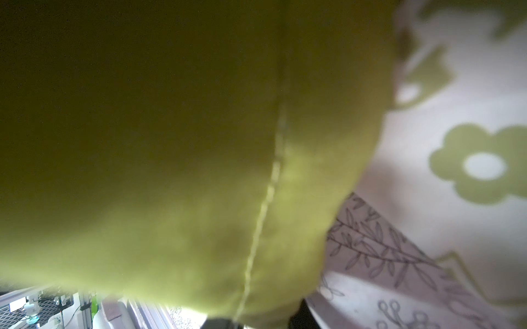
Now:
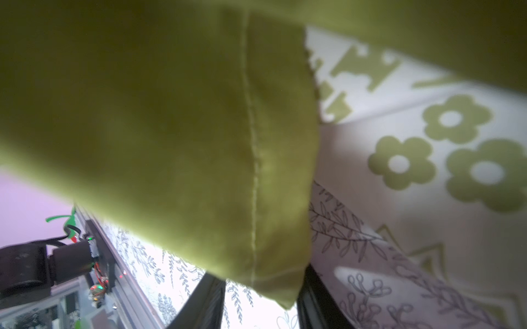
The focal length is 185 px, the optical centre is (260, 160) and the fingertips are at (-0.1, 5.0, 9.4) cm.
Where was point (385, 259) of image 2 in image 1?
[434, 289]
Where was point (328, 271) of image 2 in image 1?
[353, 291]
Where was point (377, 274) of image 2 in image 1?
[420, 305]
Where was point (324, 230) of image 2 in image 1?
[350, 243]
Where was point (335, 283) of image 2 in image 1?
[361, 306]
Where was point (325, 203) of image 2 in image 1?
[353, 211]
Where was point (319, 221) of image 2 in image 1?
[343, 232]
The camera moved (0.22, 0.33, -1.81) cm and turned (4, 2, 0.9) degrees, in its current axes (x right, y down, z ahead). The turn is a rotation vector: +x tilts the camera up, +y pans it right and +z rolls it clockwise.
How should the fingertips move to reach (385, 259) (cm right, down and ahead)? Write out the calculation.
Same point in image 1: (434, 289)
Lens distortion: small
Without the rotation = (434, 289) rotated by (-4, -2, -0.9) degrees = (433, 302)
Disparity in x = 433 - 385 = 48 px
Pixels from centre = 433 - 260 = 173 px
Depth = (focal length * move right - pixels from centre * move ahead) / disparity = (185 * 0.22 - 173 * (-1.81)) / 48 = (40.7 - (-313.13)) / 48 = 353.83 / 48 = 7.4 cm
Right of the camera ≈ 5.0 cm
Down from the camera ≈ 3.7 cm
Offset = (right, down, depth) - fingertips = (5.0, 3.7, 7.4) - (-0.1, 5.0, 9.4) = (5.1, -1.3, -2.0) cm
Is that point where the fingertips would close? no
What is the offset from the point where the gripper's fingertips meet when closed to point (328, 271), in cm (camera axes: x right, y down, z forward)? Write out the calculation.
Same point in image 1: (353, 291)
Lens distortion: small
Without the rotation = (353, 291) rotated by (-4, -2, -0.9) degrees = (352, 307)
Disparity in y = 307 - 271 = 36 px
Pixels from centre = 307 - 160 = 147 px
Depth = (focal length * move down - pixels from centre * move ahead) / disparity = (185 * 0.33 - 147 * (-1.81)) / 36 = (61.05 - (-266.07)) / 36 = 327.12 / 36 = 9.1 cm
Right of the camera ≈ 3.4 cm
Down from the camera ≈ 5.1 cm
Offset = (right, down, depth) - fingertips = (3.4, 5.1, 9.1) - (-0.1, 5.0, 9.4) = (3.5, 0.1, -0.3) cm
Is that point where the fingertips would close? maybe
